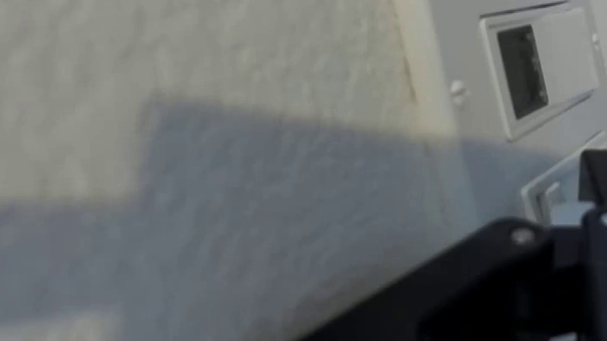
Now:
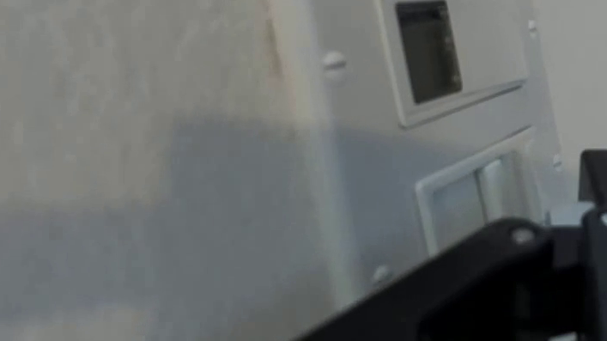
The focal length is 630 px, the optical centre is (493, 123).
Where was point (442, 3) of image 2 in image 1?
[529, 27]
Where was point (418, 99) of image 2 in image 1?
[518, 114]
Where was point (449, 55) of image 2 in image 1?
[536, 73]
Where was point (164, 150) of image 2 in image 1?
[345, 174]
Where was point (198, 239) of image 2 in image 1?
[372, 245]
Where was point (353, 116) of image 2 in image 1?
[473, 134]
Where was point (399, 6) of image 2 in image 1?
[499, 34]
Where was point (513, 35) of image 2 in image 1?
[583, 50]
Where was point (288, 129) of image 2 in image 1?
[424, 149]
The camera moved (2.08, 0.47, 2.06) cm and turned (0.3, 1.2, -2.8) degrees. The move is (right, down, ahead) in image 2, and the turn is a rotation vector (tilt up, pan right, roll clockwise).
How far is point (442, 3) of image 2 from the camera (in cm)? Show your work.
Match in image 1: (529, 27)
Lens distortion: small
Without the rotation = (529, 27) rotated by (-0.3, -1.2, 2.8) degrees = (520, 32)
Parallax in x = 520 - 442 = 78 px
Pixels from centre = 520 - 493 = 27 px
Depth = (focal length · move right - pixels from centre · move ahead) / parallax = (630 · 2.08 - 27 · 2.06) / 78 = (1310.4 - 55.62) / 78 = 1254.78 / 78 = 16.1 cm
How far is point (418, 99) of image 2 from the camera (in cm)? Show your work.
Match in image 1: (518, 114)
Lens distortion: small
Without the rotation = (518, 114) rotated by (-0.3, -1.2, 2.8) degrees = (505, 118)
Parallax in x = 505 - 418 = 87 px
Pixels from centre = 505 - 493 = 12 px
Depth = (focal length · move right - pixels from centre · move ahead) / parallax = (630 · 2.08 - 12 · 2.06) / 87 = (1310.4 - 24.72) / 87 = 1285.68 / 87 = 14.8 cm
